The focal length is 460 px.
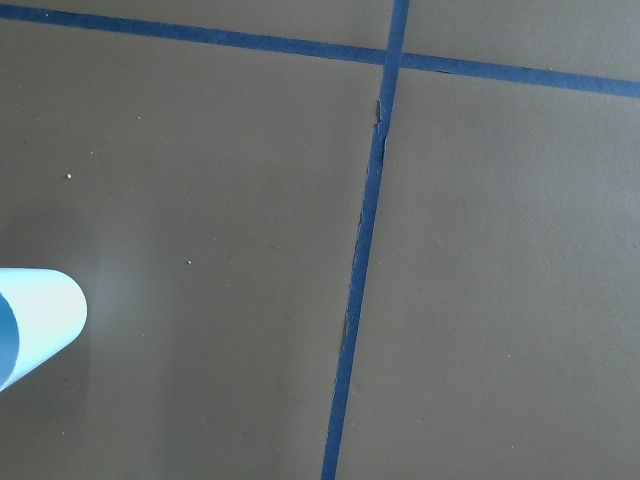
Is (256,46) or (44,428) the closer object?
(256,46)

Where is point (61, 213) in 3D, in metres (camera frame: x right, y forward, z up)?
(-0.186, 0.330, 0.018)

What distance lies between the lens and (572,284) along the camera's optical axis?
313mm

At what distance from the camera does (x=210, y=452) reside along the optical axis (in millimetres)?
333

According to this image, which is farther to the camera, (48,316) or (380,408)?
(380,408)

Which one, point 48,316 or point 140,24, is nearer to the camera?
point 48,316

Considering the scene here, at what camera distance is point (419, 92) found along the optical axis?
0.312 meters

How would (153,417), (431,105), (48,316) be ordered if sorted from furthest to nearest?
(153,417) > (431,105) > (48,316)

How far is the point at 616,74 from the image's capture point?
0.998 feet

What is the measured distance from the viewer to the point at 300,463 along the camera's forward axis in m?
0.329

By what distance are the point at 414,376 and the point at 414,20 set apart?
24.3 cm

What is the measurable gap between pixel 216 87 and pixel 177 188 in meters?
0.075

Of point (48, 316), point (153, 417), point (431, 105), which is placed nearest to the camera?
point (48, 316)

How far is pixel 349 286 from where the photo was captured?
0.321 metres

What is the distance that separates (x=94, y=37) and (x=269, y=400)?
28.3 centimetres

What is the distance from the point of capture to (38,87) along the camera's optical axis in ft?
1.071

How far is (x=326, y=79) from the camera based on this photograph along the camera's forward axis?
1.033 ft

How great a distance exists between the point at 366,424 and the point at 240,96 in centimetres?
24.5

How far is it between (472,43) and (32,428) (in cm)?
41.6

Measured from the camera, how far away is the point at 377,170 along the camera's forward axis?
1.037ft

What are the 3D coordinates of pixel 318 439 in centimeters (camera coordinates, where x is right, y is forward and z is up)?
(-0.2, 32.8, -14.3)

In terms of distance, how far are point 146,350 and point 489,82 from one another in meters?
0.302

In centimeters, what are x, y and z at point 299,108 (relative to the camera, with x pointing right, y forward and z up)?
(-1.5, 31.7, 8.9)
